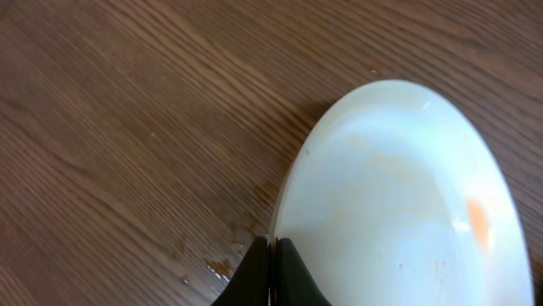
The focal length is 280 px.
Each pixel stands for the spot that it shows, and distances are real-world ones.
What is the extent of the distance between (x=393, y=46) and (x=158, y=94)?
206mm

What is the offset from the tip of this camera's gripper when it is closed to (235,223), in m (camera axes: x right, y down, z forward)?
(-0.030, 0.024, 0.131)

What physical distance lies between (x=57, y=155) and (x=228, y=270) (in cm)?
19.6

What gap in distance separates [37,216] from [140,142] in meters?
0.122

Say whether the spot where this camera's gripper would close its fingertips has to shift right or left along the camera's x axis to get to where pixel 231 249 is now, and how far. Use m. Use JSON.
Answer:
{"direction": "left", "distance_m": 0.033}

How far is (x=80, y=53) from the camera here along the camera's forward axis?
10.51 inches

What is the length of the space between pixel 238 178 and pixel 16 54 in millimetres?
267

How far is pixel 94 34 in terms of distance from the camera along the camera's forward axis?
26.7cm

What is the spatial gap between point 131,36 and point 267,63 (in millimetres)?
136

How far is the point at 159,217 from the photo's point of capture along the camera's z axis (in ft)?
0.777

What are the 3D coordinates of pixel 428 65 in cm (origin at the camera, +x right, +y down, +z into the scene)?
(12.3, -7.0, 21.7)

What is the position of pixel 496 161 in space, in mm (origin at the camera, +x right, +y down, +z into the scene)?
(167, 5, 203)

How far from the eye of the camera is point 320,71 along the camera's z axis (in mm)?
229

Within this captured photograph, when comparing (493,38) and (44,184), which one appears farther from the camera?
(44,184)

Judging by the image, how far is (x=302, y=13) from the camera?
9.31 inches

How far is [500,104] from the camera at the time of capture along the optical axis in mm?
206

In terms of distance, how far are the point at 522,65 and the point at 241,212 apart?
24.5 centimetres

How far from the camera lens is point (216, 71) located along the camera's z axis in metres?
0.243

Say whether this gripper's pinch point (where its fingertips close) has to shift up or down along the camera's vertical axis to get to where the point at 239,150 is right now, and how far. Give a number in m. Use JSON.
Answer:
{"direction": "up", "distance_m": 0.036}

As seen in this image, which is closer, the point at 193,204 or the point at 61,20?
the point at 193,204

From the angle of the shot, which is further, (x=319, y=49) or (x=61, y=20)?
(x=61, y=20)

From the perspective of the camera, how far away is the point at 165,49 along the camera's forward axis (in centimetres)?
25.3

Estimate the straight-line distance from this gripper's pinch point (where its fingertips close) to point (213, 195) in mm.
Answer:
145

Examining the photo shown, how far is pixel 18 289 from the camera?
0.250 metres

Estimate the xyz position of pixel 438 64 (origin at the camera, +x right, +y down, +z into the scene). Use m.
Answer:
(0.131, -0.071, 0.216)
